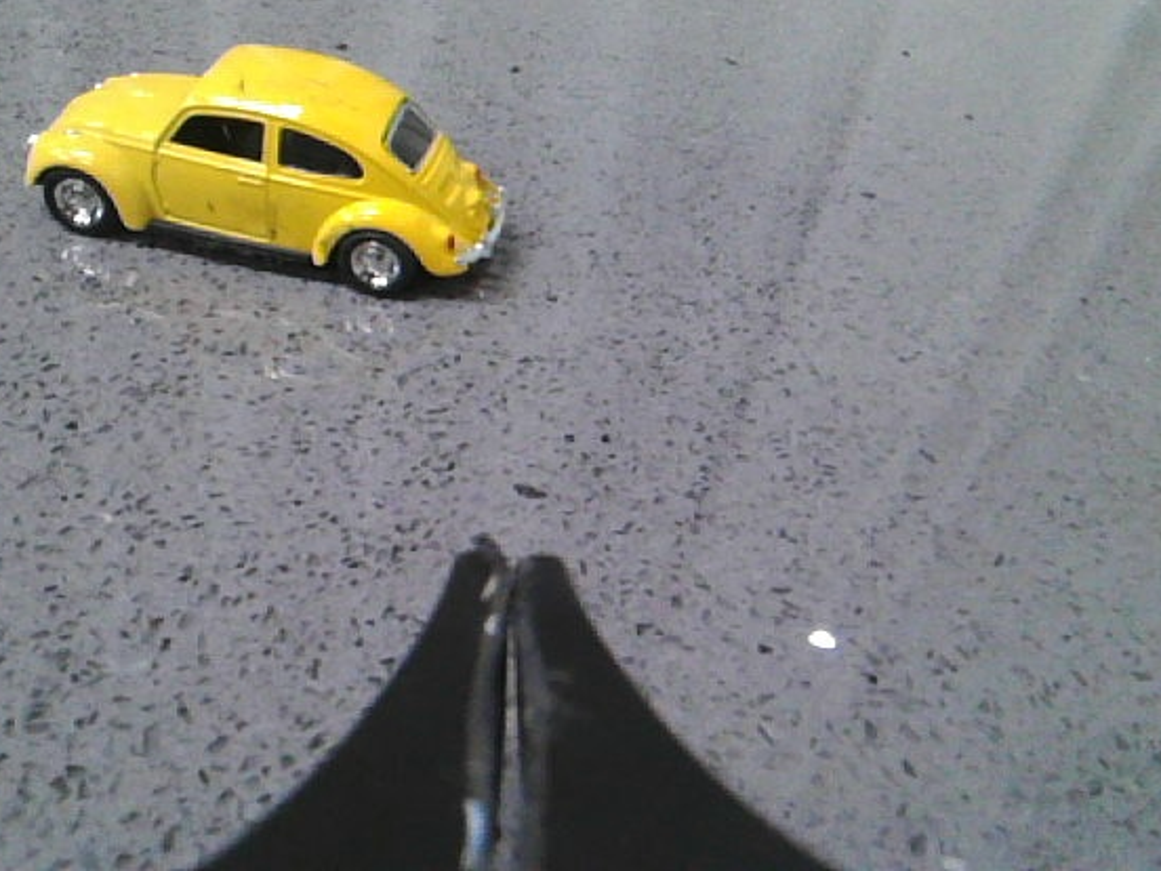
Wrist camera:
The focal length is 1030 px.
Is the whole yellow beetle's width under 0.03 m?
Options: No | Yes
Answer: No
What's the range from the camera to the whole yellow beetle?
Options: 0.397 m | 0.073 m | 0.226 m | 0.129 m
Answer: 0.226 m
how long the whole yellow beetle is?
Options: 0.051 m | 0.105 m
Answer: 0.105 m
